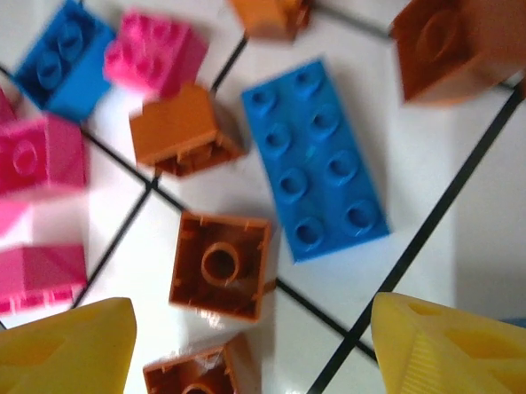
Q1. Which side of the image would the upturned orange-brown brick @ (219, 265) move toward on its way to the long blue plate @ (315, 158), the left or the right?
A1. Right

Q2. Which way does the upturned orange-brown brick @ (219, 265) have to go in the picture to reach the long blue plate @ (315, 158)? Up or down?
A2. Up

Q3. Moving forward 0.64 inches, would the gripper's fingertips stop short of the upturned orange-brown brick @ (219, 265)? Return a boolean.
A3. True

